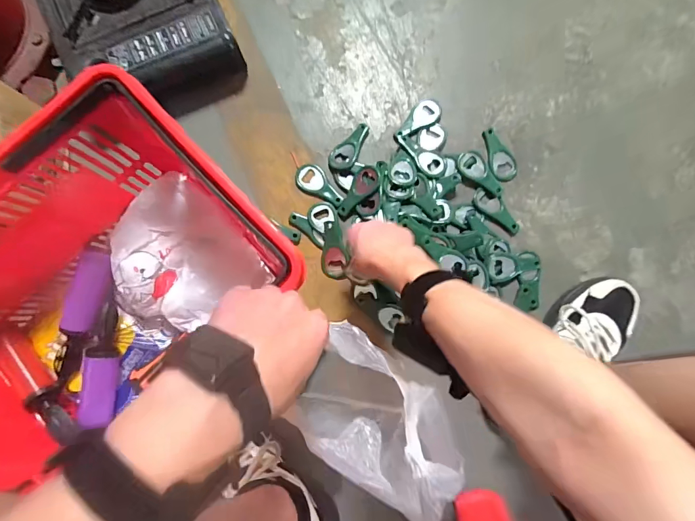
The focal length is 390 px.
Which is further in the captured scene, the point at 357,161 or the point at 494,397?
the point at 357,161

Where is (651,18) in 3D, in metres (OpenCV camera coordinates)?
(0.544, -0.434, 0.700)

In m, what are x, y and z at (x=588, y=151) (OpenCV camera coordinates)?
(0.408, -0.185, 0.663)

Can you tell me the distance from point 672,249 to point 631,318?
0.168 metres

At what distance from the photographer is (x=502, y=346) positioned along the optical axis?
27.8 cm

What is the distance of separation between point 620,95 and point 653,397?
23.25 inches

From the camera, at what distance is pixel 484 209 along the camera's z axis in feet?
2.151

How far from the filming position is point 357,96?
26.74 inches

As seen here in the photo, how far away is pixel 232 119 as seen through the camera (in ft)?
2.172

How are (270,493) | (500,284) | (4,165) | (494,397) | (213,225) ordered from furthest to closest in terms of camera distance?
(500,284)
(213,225)
(270,493)
(4,165)
(494,397)

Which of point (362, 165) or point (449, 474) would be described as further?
point (362, 165)

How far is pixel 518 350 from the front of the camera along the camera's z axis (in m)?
0.270

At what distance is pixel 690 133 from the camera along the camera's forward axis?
2.223 feet

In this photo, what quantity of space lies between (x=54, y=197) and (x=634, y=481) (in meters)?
0.840

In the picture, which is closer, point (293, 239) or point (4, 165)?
point (4, 165)

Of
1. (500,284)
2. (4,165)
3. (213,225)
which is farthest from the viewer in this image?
(500,284)

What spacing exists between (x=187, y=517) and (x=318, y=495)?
414 millimetres

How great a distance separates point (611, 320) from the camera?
22.72 inches

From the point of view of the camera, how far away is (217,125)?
0.660 metres

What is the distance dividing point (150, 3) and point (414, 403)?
691mm

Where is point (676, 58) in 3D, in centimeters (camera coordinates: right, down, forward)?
(57.1, -35.2, 68.0)

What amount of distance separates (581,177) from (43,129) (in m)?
0.760

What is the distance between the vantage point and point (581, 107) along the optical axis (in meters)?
0.680
